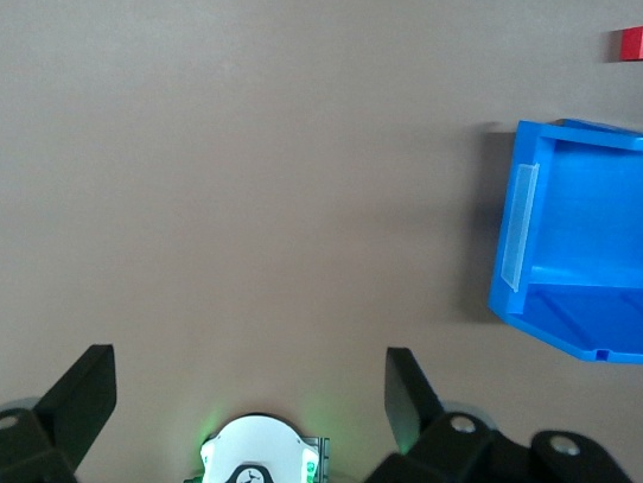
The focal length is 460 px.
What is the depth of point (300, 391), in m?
0.719
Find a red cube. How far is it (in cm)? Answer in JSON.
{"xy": [638, 40], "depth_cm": 54.7}
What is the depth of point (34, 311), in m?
0.711
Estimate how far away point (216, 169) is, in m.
0.632
